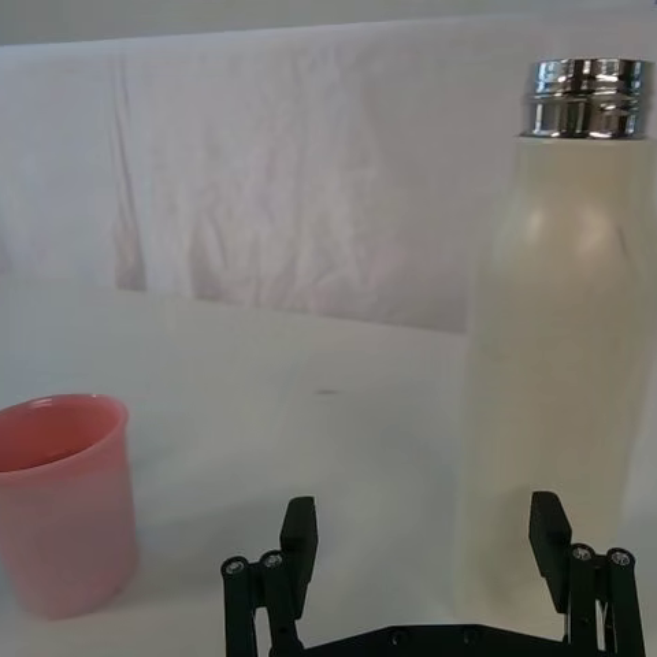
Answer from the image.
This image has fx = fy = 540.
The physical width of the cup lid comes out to 23 millimeters.
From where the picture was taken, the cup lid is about 163 millimeters away.
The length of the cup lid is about 37 millimeters.
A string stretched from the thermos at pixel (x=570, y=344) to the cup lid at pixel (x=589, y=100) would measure 75 millimeters.
